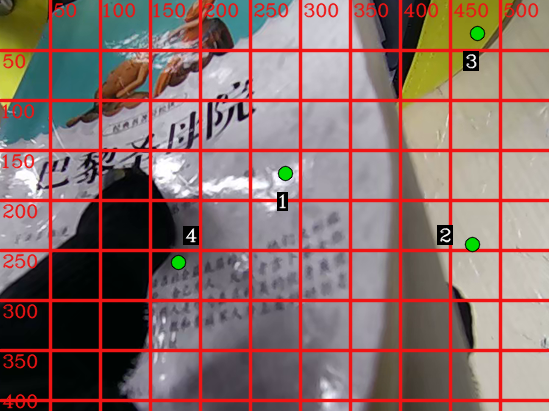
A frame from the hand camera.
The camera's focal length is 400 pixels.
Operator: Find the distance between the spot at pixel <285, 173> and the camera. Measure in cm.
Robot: Maybe 10.3 centimetres.
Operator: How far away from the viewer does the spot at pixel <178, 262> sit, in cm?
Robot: 10.0 centimetres from the camera.
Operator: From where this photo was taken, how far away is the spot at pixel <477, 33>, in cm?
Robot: Close to 22.4 centimetres.
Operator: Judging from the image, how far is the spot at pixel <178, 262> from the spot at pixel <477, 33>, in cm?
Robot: Somewhere around 19.9 centimetres.
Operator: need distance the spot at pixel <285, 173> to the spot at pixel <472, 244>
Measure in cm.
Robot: Best guess: 22.1 centimetres.
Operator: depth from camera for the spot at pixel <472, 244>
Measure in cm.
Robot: Approximately 28.4 centimetres.
